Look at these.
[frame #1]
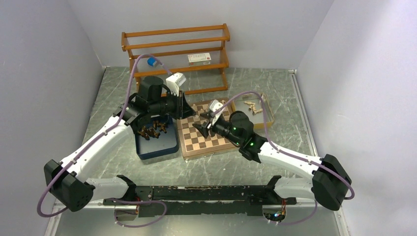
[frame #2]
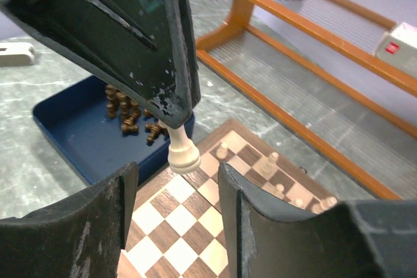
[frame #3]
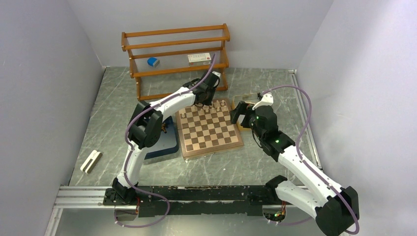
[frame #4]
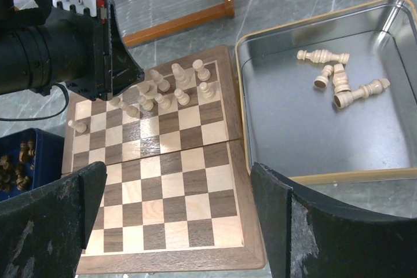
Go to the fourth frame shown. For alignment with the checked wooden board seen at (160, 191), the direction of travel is left.
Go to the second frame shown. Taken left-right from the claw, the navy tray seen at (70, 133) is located 7.4 in left.
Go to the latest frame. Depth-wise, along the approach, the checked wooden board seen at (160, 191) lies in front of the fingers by 3.0 in.
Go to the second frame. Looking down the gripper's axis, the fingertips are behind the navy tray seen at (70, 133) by 7.5 in.
